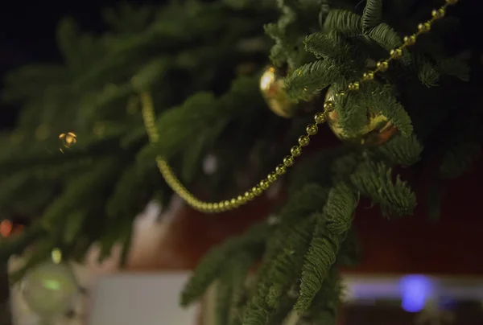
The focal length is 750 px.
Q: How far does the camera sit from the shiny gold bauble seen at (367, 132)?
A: 0.652 m
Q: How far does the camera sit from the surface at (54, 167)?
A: 0.884 m
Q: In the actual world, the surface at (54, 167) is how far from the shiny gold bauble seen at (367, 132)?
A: 0.405 m
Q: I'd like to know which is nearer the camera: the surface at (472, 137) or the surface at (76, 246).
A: the surface at (472, 137)
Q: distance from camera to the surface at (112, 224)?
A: 0.888 m
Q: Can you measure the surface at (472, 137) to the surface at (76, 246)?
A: 0.483 m
